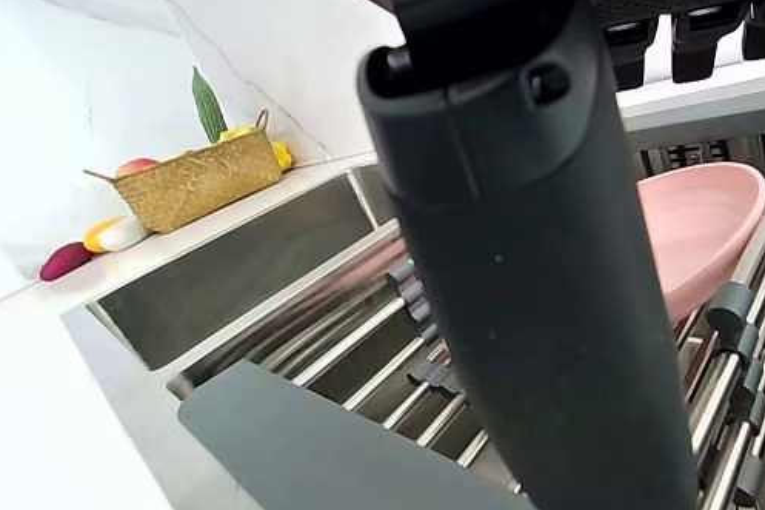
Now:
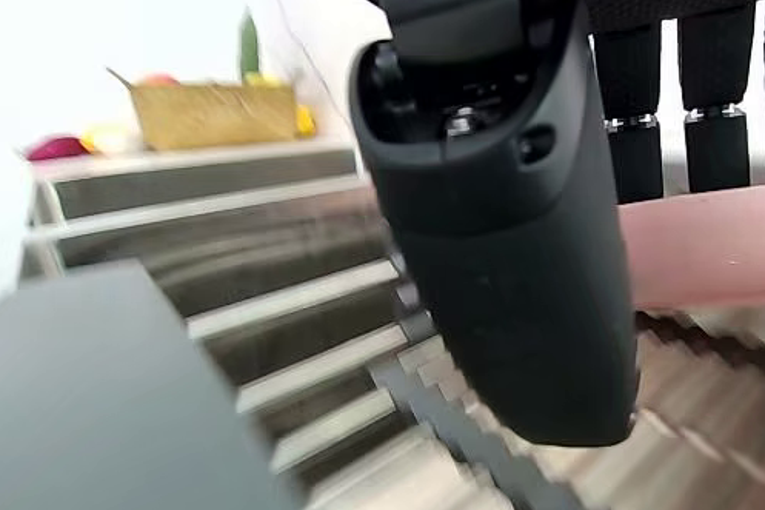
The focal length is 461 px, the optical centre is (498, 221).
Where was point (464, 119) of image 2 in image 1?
moved
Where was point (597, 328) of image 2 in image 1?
on the gripper
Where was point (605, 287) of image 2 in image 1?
on the gripper
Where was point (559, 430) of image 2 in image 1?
on the gripper
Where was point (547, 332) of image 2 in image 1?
on the gripper
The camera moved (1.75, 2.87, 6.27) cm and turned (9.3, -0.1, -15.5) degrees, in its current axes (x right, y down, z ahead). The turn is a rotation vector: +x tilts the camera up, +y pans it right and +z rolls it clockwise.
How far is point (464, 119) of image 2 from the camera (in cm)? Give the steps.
In image 1: it moved, so can't triangulate
Estimated depth ~ 5.3 cm
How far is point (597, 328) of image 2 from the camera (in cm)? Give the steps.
In image 1: it moves with the camera, so can't triangulate
Estimated depth ~ 6.5 cm
